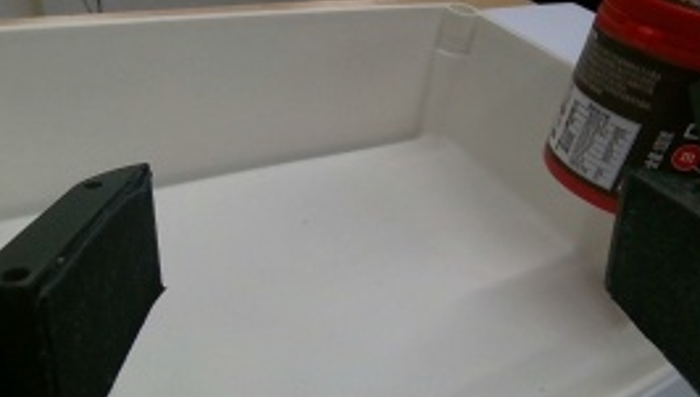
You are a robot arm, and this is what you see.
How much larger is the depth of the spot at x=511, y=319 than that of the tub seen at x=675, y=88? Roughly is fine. Approx. 7 cm.
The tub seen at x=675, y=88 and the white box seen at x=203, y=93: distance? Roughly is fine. Approx. 19 cm.
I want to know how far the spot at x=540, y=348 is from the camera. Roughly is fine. Approx. 24 cm.
